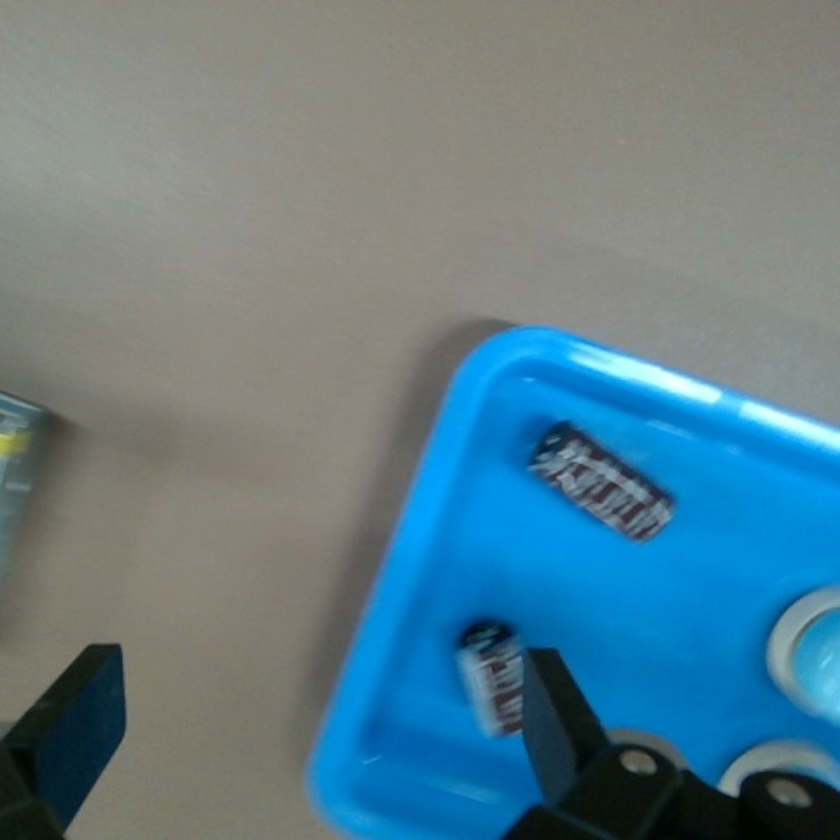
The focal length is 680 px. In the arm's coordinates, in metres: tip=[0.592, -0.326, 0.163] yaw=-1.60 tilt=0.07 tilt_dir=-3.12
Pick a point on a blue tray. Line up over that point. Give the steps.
Blue tray: pixel (793, 506)
Spot straight below the gripper: (343, 502)
Offset right in the image ≈ 0.216 m
Offset up in the image ≈ -0.005 m
Image right, in the arm's axes = (cos(yaw), sin(yaw)) = (cos(-1.60), sin(-1.60)) = (-0.029, -1.000)
Image up, in the arm's axes = (-sin(yaw), cos(yaw)) = (1.000, -0.029)
Move = offset right · image right + offset up · image up = 0.216 · (-0.029, -1.000) + (-0.005) · (1.000, -0.029) = (-0.011, -0.216) m
Goal = tip + move = (0.592, -0.326) + (-0.011, -0.216) = (0.581, -0.542) m
Distance to move = √((-0.011)² + (-0.216)²) = 0.216 m
Lined up before moving (within 0.02 m)? 0.216 ≥ 0.02, so no
